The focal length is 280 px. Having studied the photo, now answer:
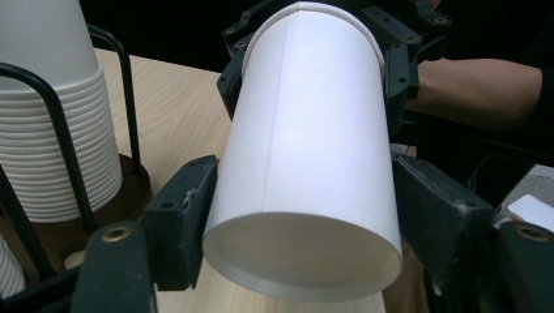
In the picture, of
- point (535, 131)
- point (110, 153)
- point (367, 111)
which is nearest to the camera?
point (367, 111)

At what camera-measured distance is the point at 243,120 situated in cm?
8.1

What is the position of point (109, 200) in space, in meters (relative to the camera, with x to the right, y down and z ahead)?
(-0.131, 0.034, 0.220)

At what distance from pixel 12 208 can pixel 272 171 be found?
0.477ft

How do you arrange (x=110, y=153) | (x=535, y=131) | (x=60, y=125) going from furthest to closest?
1. (x=535, y=131)
2. (x=110, y=153)
3. (x=60, y=125)

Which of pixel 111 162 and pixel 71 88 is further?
pixel 111 162

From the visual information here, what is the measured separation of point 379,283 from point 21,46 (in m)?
0.188

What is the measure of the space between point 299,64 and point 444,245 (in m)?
0.061

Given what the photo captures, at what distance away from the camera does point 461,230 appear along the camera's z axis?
0.059m

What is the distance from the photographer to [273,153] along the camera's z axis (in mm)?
67

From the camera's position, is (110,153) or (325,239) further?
(110,153)

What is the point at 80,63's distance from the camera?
6.48 inches

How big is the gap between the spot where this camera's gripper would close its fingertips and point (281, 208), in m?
0.057

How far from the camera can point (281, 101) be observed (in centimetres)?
7.7

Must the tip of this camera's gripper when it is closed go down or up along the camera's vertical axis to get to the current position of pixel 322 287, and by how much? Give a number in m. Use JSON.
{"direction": "down", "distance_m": 0.031}

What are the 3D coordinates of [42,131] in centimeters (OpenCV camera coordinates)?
(-13.4, -1.5, 16.0)

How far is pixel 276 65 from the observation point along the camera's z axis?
0.288 feet

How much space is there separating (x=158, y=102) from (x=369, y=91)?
36.2 centimetres

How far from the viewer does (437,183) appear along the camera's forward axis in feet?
0.231

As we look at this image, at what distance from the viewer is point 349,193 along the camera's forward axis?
61 mm

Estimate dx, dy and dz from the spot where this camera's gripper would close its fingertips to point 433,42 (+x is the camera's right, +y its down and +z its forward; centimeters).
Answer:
(7.2, -6.8, 3.4)

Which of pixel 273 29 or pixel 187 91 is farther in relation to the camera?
pixel 187 91

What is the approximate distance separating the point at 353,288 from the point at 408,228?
0.90 inches

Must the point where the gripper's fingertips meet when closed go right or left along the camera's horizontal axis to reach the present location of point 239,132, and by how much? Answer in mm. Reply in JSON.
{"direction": "left", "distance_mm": 20}

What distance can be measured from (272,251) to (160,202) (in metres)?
0.030

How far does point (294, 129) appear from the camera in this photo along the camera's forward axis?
7.0 cm

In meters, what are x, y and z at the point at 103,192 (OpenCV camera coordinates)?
(-0.131, 0.027, 0.212)
